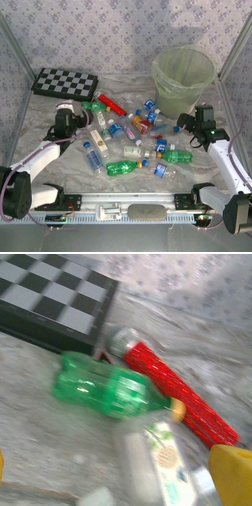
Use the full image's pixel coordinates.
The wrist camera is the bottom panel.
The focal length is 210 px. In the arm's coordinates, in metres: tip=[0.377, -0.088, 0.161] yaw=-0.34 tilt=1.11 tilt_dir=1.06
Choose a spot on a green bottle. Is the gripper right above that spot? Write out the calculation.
Green bottle: pixel (107, 389)
Going straight down, the gripper lands at: (59, 496)
Error right in the image ≈ 0.032 m
Error up in the image ≈ 0.097 m
Image right, in the arm's axes = (cos(yaw), sin(yaw)) = (cos(-0.34), sin(-0.34)) = (0.943, -0.333)
Image up, in the arm's axes = (-sin(yaw), cos(yaw)) = (0.333, 0.943)
Move = error right · image right + error up · image up = 0.032 · (0.943, -0.333) + 0.097 · (0.333, 0.943) = (0.062, 0.081) m
New position = tip + move = (0.377, -0.088) + (0.062, 0.081) = (0.439, -0.007) m
Distance to move = √(0.062² + 0.081²) = 0.102 m
Lined up (within 0.02 m)? 0.102 ≥ 0.02, so no
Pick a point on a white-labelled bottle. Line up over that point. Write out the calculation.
White-labelled bottle: pixel (162, 464)
Going straight down, the gripper lands at: (59, 496)
Error right in the image ≈ 0.082 m
Error up in the image ≈ 0.023 m
Image right, in the arm's axes = (cos(yaw), sin(yaw)) = (cos(-0.34), sin(-0.34)) = (0.943, -0.333)
Image up, in the arm's axes = (-sin(yaw), cos(yaw)) = (0.333, 0.943)
Move = error right · image right + error up · image up = 0.082 · (0.943, -0.333) + 0.023 · (0.333, 0.943) = (0.085, -0.006) m
New position = tip + move = (0.377, -0.088) + (0.085, -0.006) = (0.462, -0.094) m
Distance to move = √(0.085² + (-0.006)²) = 0.085 m
Lined up to begin with (within 0.02 m)? 0.085 ≥ 0.02, so no
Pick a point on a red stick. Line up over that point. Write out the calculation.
Red stick: pixel (170, 385)
Going straight down, the gripper lands at: (59, 496)
Error right in the image ≈ 0.127 m
Error up in the image ≈ 0.132 m
Image right, in the arm's axes = (cos(yaw), sin(yaw)) = (cos(-0.34), sin(-0.34)) = (0.943, -0.333)
Image up, in the arm's axes = (-sin(yaw), cos(yaw)) = (0.333, 0.943)
Move = error right · image right + error up · image up = 0.127 · (0.943, -0.333) + 0.132 · (0.333, 0.943) = (0.164, 0.082) m
New position = tip + move = (0.377, -0.088) + (0.164, 0.082) = (0.541, -0.006) m
Distance to move = √(0.164² + 0.082²) = 0.183 m
Lined up to begin with (within 0.02 m)? 0.183 ≥ 0.02, so no
